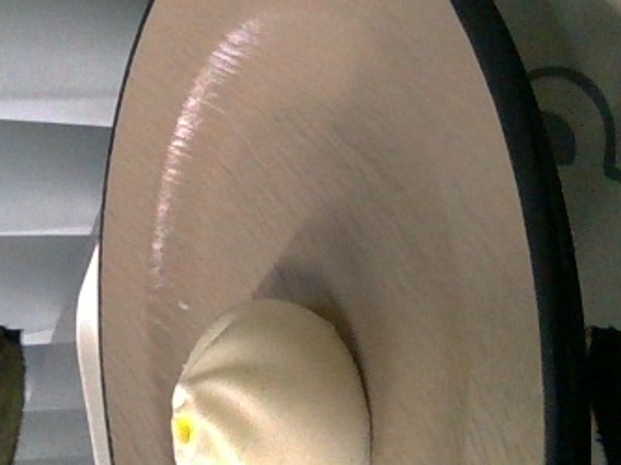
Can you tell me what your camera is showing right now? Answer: A pale, rounded bun-like item with a yellow spot sits on a brownish plate with a dark rim, with grey panels off to one side.
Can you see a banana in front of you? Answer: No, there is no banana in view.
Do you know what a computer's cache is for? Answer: A cache keeps frequently used data close at hand so it can be accessed faster.
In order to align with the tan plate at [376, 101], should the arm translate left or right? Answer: right
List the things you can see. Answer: A pale bun-shaped item, a brown dark-rimmed plate, a pale surface with a dark marking, and grey panels.
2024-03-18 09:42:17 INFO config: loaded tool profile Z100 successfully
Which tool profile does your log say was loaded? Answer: Z100
